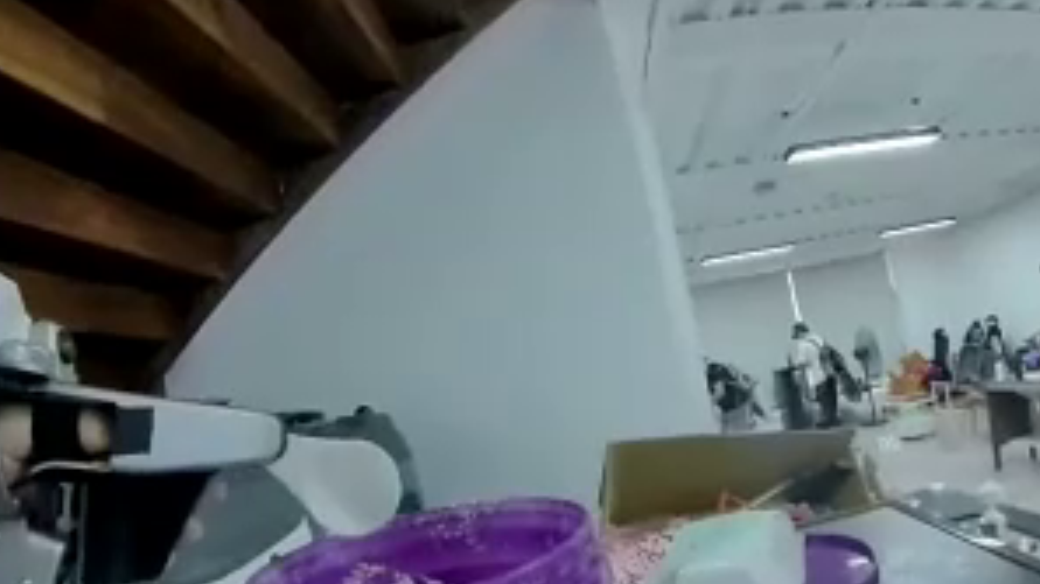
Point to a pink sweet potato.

no pink sweet potato visible

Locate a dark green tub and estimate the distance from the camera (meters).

no dark green tub in view

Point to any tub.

(425, 578)

